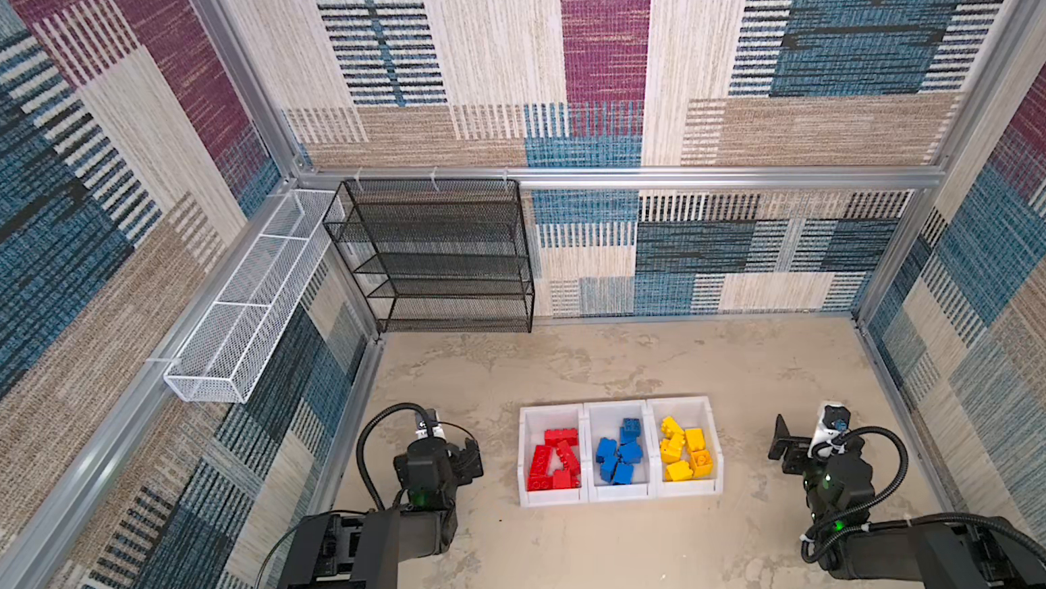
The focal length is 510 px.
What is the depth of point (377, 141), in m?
0.914
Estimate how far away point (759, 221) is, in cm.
107.9
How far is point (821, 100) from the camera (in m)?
0.876
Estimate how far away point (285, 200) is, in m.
0.890
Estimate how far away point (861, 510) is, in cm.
70.1
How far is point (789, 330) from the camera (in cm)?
121.2
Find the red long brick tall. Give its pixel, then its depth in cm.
(539, 479), 94.2 cm
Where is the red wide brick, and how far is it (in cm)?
(553, 437), 99.5 cm
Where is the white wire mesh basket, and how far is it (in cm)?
(225, 359), 71.3 cm
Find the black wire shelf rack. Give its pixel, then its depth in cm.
(428, 255), 111.8 cm
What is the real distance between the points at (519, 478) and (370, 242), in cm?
57.6
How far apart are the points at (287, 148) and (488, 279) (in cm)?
44.0
